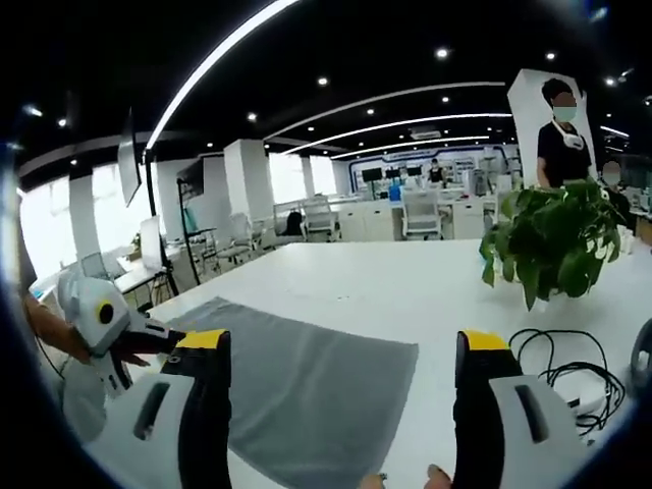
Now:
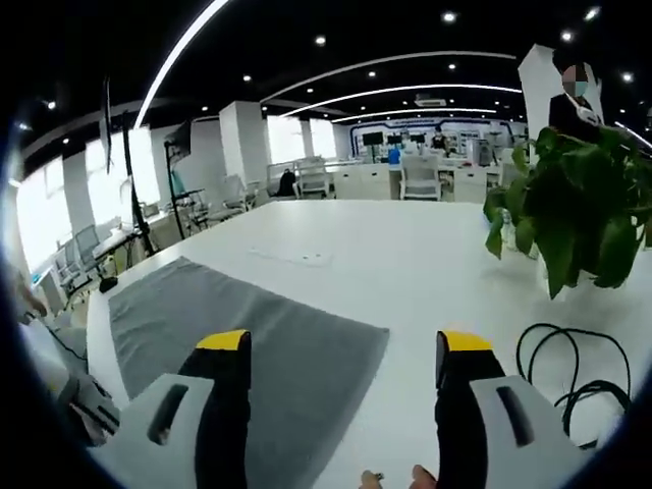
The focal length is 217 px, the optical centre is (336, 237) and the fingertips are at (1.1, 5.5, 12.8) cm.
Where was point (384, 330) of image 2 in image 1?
[414, 345]
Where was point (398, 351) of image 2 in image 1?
[426, 363]
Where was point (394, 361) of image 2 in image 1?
[424, 372]
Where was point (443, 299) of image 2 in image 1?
[452, 320]
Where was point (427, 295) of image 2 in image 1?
[440, 320]
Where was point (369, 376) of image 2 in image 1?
[407, 383]
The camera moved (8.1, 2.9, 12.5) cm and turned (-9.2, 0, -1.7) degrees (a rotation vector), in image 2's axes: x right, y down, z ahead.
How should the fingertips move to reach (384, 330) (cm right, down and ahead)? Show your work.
Same point in image 1: (414, 345)
Lens distortion: too large to triangulate
Depth by eye: about 27.4 cm
Right of the camera: about 6.5 cm
Down from the camera: about 12.8 cm
Offset = (right, down, depth) - fingertips = (6.5, 12.8, 27.4) - (1.1, 5.5, 12.8) = (5.4, 7.3, 14.6) cm
Would the fingertips close on that exact spot? no
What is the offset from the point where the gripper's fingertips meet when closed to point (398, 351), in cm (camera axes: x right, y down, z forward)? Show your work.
Same point in image 1: (426, 363)
Lens distortion: too large to triangulate
Depth by eye: about 23.5 cm
Right of the camera: about 7.7 cm
Down from the camera: about 14.3 cm
Offset = (right, down, depth) - fingertips = (7.7, 14.3, 23.5) - (1.1, 5.5, 12.8) = (6.6, 8.8, 10.7) cm
Would the fingertips close on that exact spot? no
